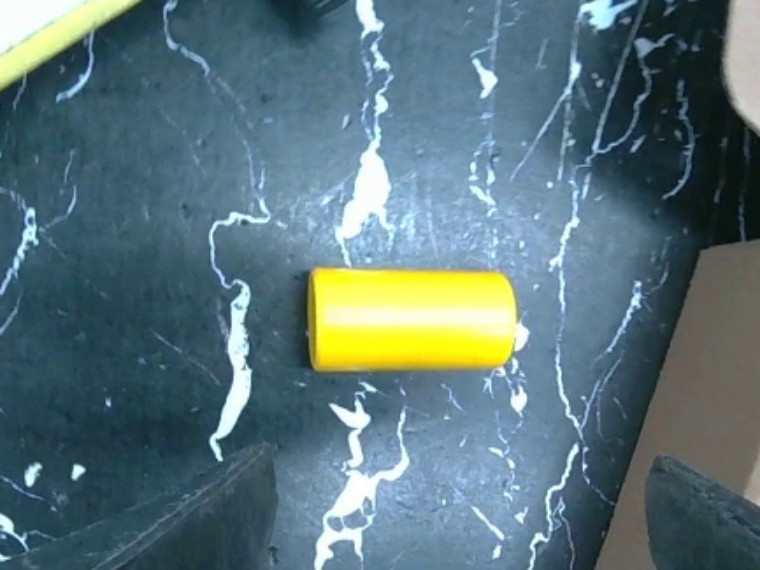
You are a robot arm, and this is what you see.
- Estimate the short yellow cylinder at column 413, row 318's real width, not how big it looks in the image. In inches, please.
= 1.1
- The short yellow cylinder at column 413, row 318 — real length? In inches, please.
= 2.4
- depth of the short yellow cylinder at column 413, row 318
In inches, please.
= 7.6
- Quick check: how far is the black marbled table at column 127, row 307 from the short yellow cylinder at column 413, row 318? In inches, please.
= 3.3
